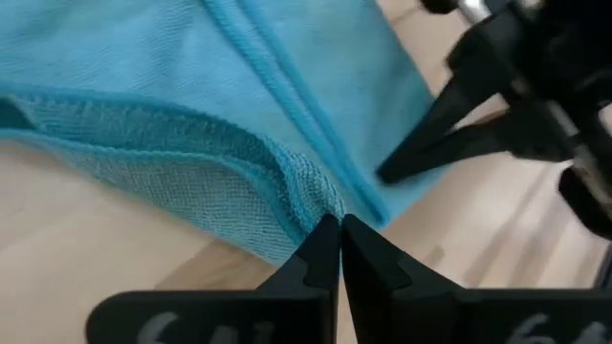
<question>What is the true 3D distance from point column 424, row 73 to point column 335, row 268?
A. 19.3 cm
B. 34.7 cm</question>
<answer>A</answer>
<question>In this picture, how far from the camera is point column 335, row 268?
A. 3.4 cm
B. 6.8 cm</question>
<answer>B</answer>
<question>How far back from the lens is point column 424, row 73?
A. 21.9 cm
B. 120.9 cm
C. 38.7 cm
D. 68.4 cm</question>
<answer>A</answer>
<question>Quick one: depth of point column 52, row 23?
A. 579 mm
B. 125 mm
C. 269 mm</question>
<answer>B</answer>
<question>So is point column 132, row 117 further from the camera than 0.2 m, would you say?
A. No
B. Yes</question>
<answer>A</answer>
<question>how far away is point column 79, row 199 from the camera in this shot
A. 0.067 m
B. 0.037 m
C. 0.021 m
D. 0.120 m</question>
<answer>D</answer>
